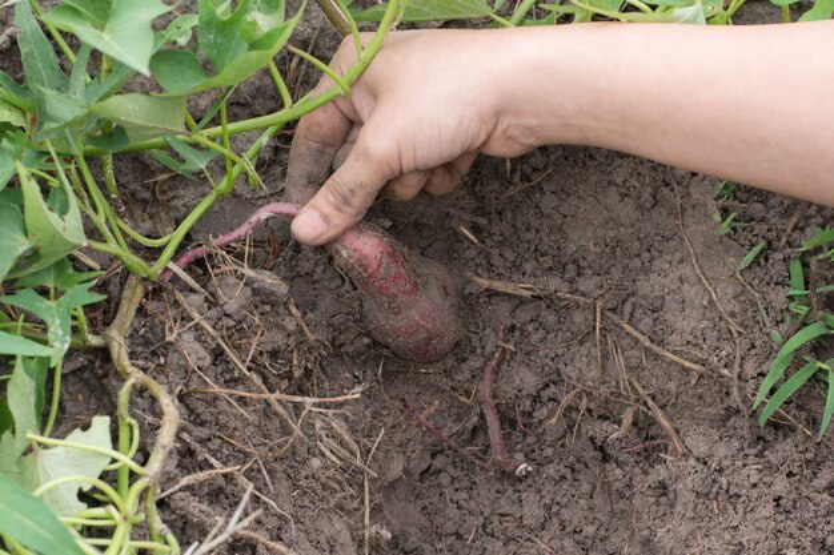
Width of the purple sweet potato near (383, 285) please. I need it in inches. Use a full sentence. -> The estimated width of the purple sweet potato near (383, 285) is 1.6 inches.
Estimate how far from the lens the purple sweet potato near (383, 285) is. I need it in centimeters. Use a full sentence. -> Looking through the camera, the purple sweet potato near (383, 285) is about 65.5 centimeters away.
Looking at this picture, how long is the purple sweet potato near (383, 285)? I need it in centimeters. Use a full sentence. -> The actual length of the purple sweet potato near (383, 285) is close to 10.5 centimeters.
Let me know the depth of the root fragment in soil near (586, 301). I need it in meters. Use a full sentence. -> The root fragment in soil near (586, 301) sits 0.690 meters from the camera.
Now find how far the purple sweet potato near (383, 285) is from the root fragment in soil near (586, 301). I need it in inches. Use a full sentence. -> The Euclidean distance from the root fragment in soil near (586, 301) to the purple sweet potato near (383, 285) measures 3.9 inches.
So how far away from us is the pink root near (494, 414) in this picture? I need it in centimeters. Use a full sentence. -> The depth of the pink root near (494, 414) is 69.2 centimeters.
